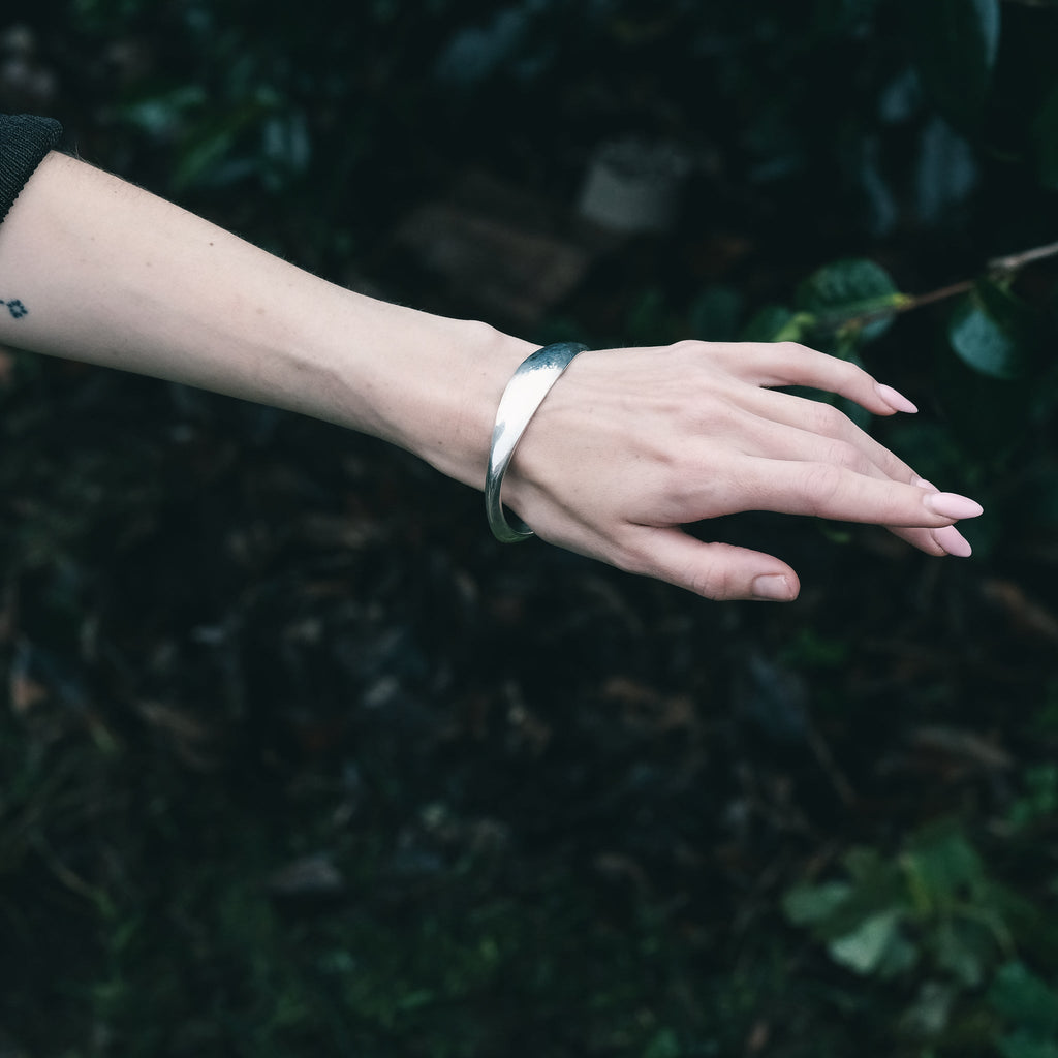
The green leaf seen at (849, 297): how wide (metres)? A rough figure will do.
Just about 0.03 m.

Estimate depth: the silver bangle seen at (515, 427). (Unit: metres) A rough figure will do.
Approximately 0.49 m.

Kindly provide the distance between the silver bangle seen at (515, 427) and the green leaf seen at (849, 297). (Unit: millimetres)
Best guess: 154 mm.

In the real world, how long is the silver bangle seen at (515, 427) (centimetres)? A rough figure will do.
7 cm or so.

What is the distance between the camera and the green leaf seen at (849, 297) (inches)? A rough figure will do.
The depth is 22 in.

